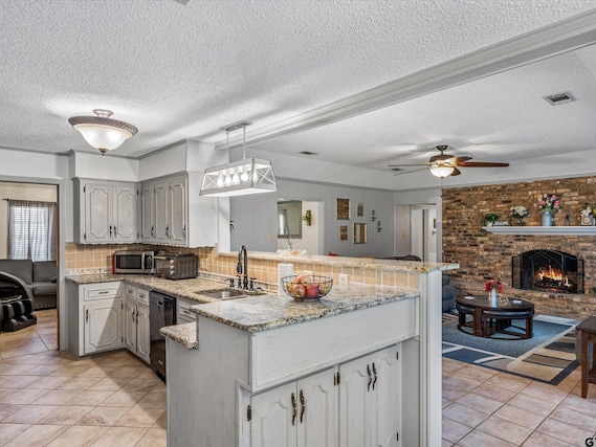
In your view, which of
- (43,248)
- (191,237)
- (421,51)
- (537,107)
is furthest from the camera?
(43,248)

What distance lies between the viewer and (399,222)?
8.71 m

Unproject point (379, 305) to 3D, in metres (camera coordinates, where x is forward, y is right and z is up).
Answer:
(2.31, 0.48, -0.48)

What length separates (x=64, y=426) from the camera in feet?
9.95

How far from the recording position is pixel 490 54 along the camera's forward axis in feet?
6.96

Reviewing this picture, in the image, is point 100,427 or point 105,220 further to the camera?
point 105,220

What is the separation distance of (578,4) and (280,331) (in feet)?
6.39

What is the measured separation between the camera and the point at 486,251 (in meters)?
7.19

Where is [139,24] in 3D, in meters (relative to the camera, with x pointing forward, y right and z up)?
(1.87, -0.75, 0.94)

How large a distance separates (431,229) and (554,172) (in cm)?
347

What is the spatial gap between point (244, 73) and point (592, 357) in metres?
3.78

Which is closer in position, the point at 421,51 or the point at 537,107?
the point at 421,51

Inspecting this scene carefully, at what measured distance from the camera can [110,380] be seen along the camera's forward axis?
3.90 m

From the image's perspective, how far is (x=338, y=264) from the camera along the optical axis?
297cm

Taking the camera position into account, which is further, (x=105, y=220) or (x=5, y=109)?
(x=105, y=220)

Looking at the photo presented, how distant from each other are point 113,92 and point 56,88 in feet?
1.17

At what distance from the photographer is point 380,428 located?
2449 millimetres

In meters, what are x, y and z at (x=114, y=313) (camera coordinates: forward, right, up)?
(4.68, -2.16, -1.06)

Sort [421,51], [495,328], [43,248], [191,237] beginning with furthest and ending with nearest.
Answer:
[43,248] → [495,328] → [191,237] → [421,51]

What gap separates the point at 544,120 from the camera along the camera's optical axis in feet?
13.3

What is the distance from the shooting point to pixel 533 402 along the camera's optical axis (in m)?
3.34

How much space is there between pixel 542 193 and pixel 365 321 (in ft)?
18.8

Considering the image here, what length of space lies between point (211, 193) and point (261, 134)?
747 millimetres
